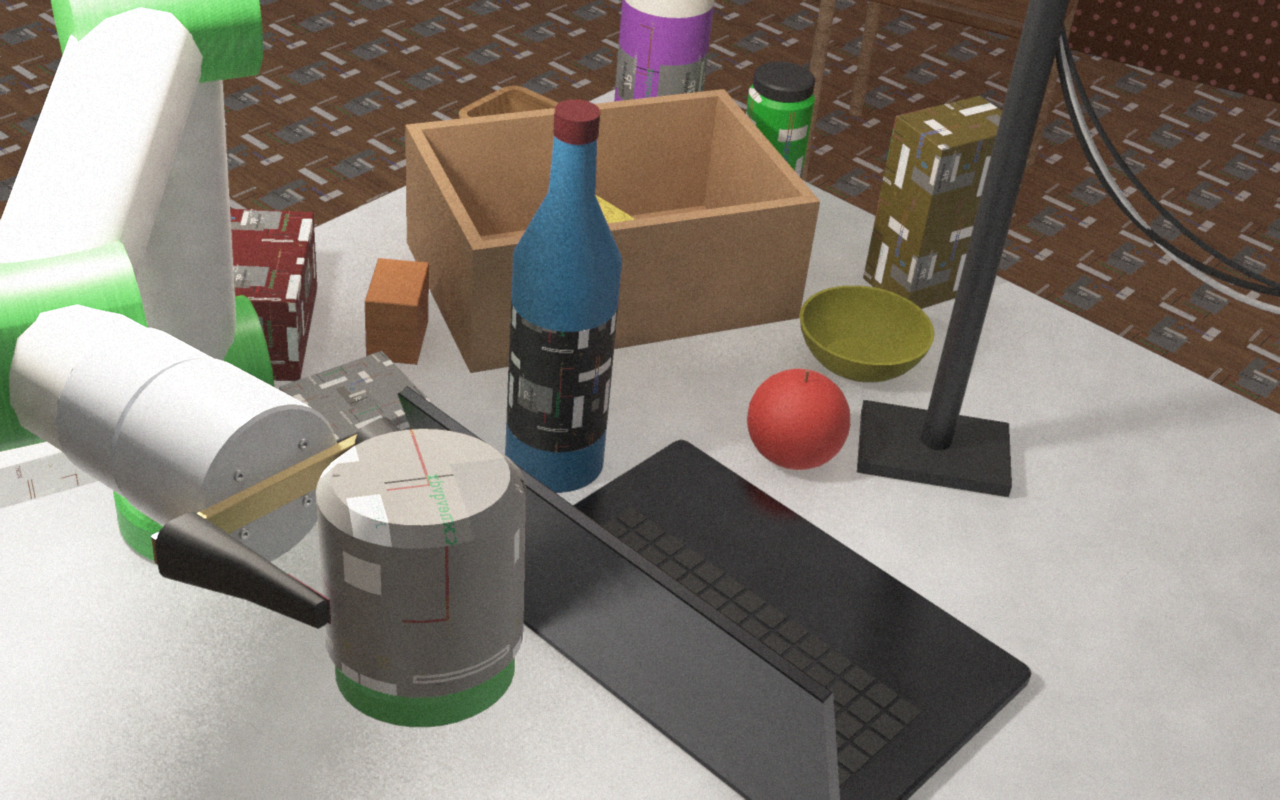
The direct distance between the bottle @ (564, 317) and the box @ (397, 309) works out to 22.4 centimeters.
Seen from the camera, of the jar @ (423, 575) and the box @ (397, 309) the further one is the box.
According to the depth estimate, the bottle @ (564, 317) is 110.4 centimeters from the camera.
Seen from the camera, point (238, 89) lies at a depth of 330.9 centimeters.
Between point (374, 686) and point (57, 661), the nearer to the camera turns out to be point (374, 686).
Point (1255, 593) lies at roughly 118.2 centimeters from the camera.
